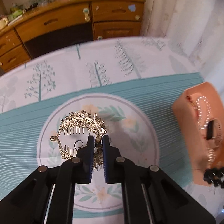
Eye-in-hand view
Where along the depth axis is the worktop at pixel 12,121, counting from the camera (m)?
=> Approximately 0.166 m.
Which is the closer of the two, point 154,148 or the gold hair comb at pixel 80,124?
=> The gold hair comb at pixel 80,124.
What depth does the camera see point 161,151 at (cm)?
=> Approximately 16.3 cm.
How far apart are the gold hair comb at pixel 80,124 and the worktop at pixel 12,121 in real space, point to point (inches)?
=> Approximately 7.1 in.
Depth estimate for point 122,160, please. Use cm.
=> Approximately 7.9 cm.
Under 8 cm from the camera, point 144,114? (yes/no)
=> No.
